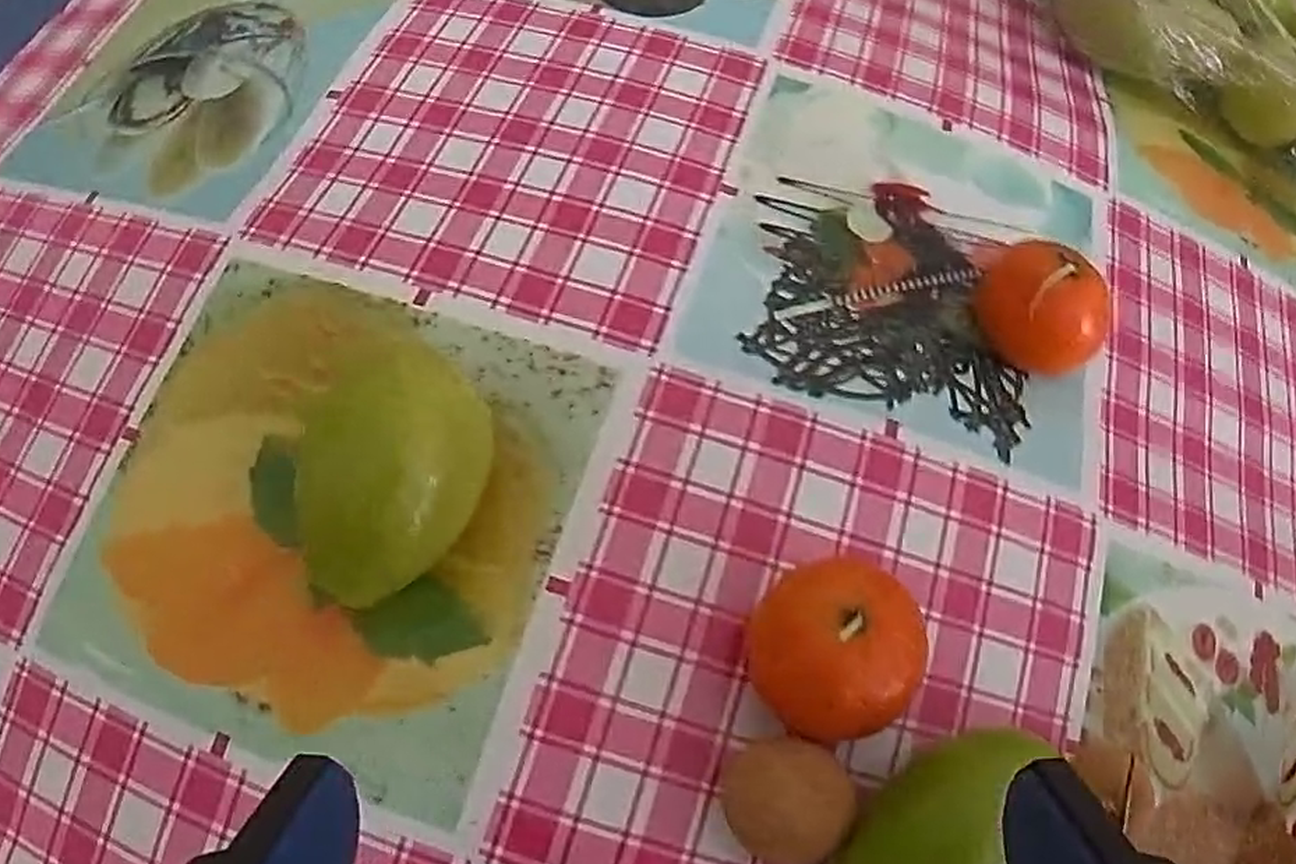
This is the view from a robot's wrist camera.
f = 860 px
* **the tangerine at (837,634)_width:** 3.5 cm
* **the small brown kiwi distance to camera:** 15.4 cm
